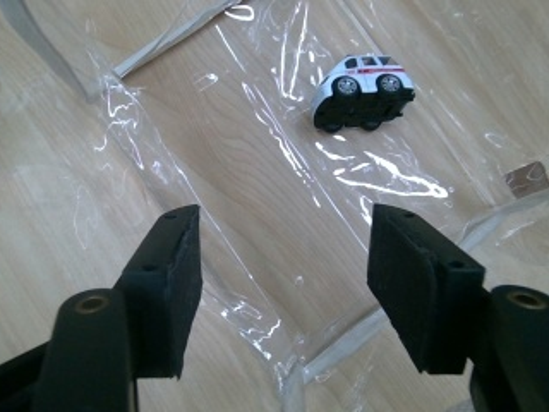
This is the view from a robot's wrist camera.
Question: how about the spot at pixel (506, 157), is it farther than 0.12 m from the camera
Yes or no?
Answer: Yes

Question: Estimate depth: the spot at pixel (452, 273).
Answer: Roughly 0.072 m.

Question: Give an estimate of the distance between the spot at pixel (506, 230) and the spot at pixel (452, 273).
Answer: Just about 0.244 m.

